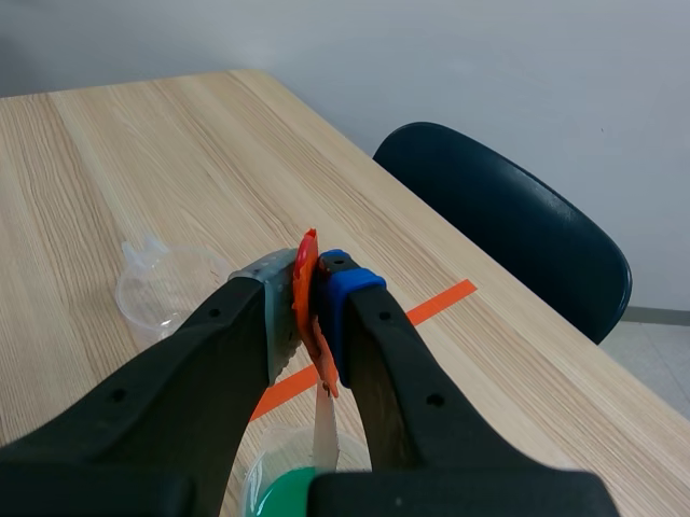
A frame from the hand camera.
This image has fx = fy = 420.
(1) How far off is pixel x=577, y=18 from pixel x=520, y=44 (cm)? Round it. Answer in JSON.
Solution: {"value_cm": 11}
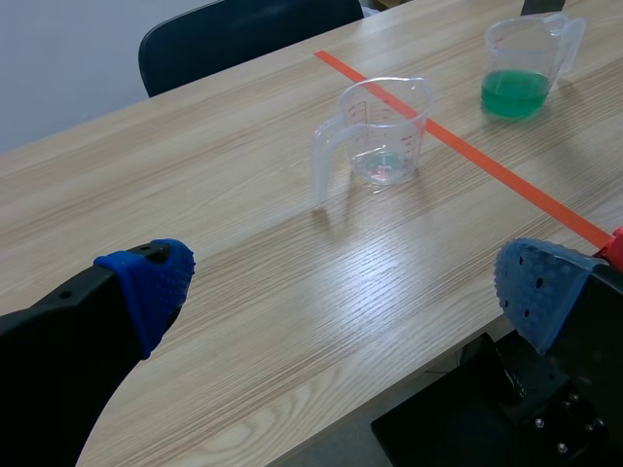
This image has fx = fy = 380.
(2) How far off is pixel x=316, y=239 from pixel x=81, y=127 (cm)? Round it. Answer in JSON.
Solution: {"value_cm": 46}
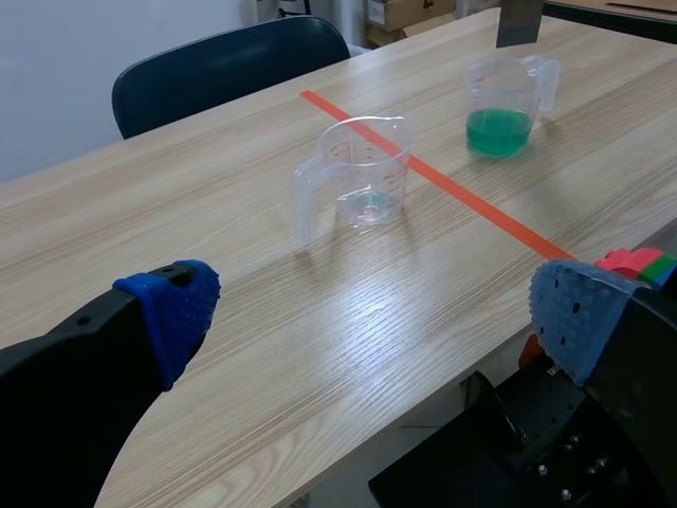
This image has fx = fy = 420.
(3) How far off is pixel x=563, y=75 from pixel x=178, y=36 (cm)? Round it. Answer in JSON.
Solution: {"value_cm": 125}
